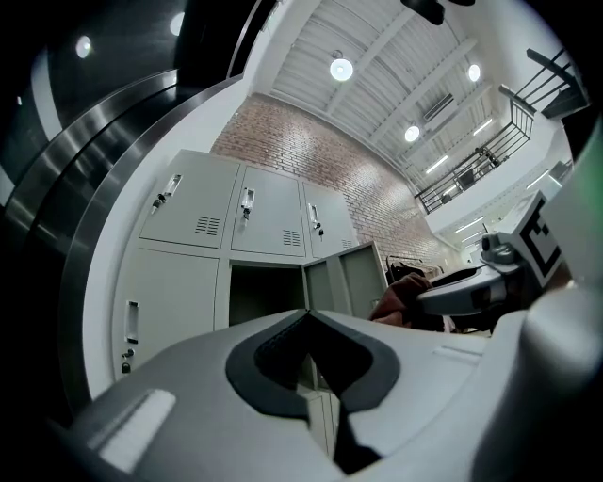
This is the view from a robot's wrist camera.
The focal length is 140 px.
* **the cloth @ (x=397, y=297) camera depth:** 14.7 centimeters.
* **more distant of the point at (x=236, y=201) / the point at (x=288, y=130):** The point at (x=288, y=130).
* **sensor-to-point at (x=229, y=335) distance:** 6.1 centimeters.
* **measured depth of the point at (x=323, y=270):** 44.5 centimeters.
* **the point at (x=273, y=221) depth estimate:** 52.0 centimeters.
* **the point at (x=294, y=191) camera distance:** 64.7 centimeters.
